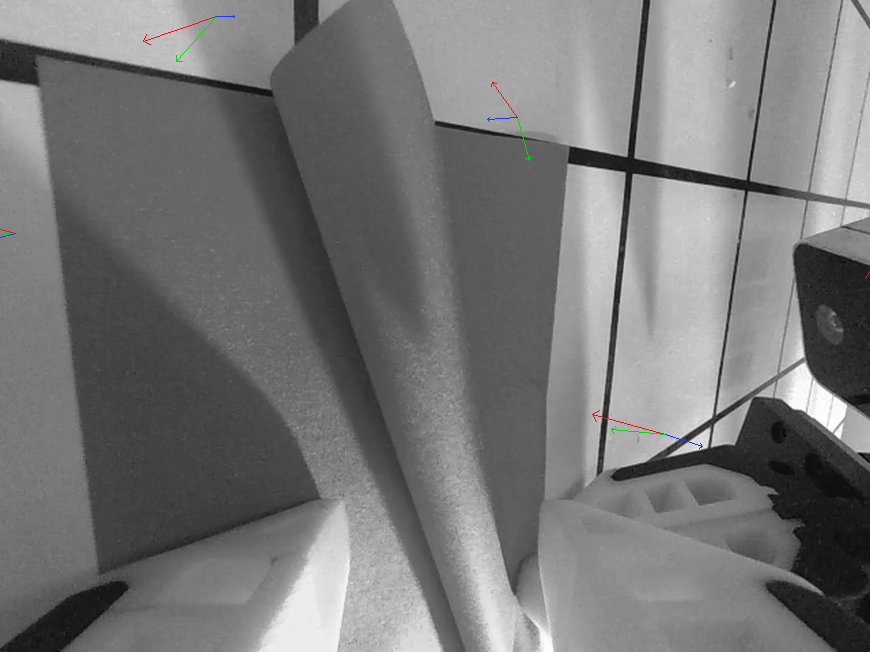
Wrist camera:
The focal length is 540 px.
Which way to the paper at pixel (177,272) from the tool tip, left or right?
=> Aligning the TCP with the paper at pixel (177,272) requires a shift to the left.
